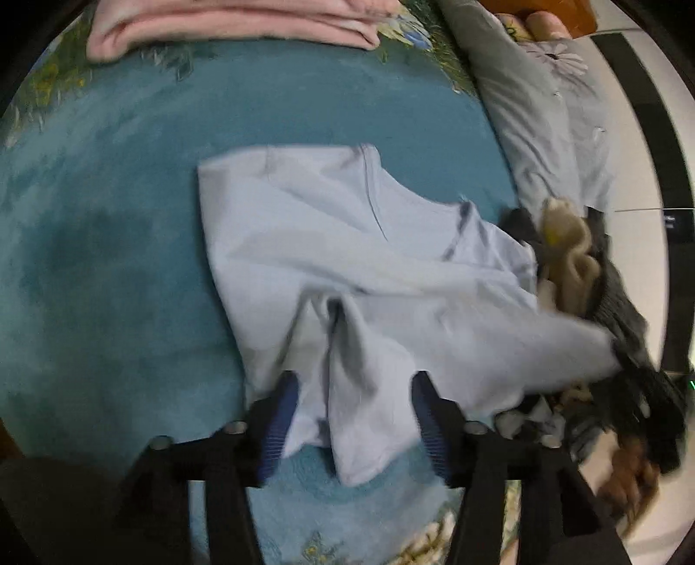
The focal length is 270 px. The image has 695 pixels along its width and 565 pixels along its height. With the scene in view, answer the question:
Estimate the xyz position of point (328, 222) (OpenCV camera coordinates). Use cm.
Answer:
(-1.7, -6.0, 18.9)

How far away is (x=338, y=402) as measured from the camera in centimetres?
18.3

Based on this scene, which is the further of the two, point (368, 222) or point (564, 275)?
point (564, 275)

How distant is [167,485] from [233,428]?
0.03 metres

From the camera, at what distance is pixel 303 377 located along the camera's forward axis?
17.3 cm

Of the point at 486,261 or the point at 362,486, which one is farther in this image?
the point at 486,261

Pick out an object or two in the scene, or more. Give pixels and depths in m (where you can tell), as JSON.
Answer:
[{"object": "light blue T-shirt", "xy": [329, 243], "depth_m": 0.188}, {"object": "grey pillow", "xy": [542, 108]}, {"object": "folded pink garment", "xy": [234, 21]}, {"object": "teal blanket", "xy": [108, 243]}]

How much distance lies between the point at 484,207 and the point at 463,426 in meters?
0.33

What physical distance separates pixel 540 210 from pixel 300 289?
0.46 m

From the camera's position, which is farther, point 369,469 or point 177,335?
point 369,469

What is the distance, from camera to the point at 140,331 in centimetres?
12.5

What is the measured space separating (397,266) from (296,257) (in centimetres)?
9.2

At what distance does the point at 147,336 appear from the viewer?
127 millimetres

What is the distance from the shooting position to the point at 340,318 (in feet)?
0.62

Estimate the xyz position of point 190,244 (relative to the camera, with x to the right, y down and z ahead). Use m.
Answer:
(-0.100, -0.038, 0.141)

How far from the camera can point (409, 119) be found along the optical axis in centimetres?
24.5

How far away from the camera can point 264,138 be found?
164mm

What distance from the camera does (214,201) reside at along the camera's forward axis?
5.52 inches
